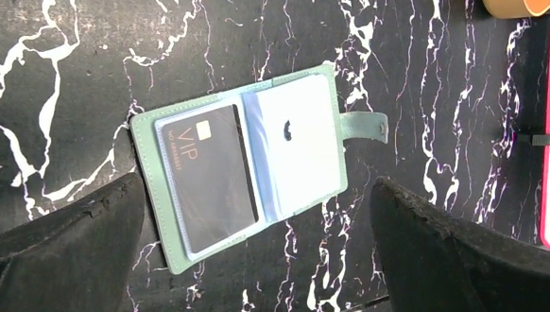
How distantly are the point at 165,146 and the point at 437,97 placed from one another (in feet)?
0.923

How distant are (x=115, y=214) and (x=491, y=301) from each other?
0.318 feet

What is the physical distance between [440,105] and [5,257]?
1.319 feet

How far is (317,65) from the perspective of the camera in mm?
307

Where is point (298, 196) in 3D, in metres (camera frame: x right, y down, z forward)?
(0.017, 0.029, 0.303)

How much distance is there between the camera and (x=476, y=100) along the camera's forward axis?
17.52 inches

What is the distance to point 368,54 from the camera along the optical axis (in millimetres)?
337

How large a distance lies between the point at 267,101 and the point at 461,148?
0.877 feet

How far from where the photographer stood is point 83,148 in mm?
221

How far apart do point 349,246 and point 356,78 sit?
145 mm

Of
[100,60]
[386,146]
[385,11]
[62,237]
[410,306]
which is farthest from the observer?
[386,146]

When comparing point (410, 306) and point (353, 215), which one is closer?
point (410, 306)

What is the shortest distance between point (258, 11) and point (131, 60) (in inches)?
3.65

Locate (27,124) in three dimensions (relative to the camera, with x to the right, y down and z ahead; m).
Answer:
(-0.126, -0.016, 0.203)

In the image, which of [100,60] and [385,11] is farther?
[385,11]

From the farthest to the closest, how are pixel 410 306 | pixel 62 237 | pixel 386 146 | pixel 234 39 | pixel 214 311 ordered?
pixel 386 146, pixel 214 311, pixel 234 39, pixel 410 306, pixel 62 237

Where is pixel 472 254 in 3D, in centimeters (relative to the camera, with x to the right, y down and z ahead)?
(3.8, 1.9, 8.1)

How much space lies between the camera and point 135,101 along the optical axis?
233 millimetres

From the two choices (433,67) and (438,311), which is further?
(433,67)

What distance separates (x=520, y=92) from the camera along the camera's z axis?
0.499 m

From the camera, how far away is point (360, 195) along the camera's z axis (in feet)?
1.178

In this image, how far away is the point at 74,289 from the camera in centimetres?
9.4

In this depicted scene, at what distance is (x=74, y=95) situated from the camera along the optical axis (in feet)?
0.700
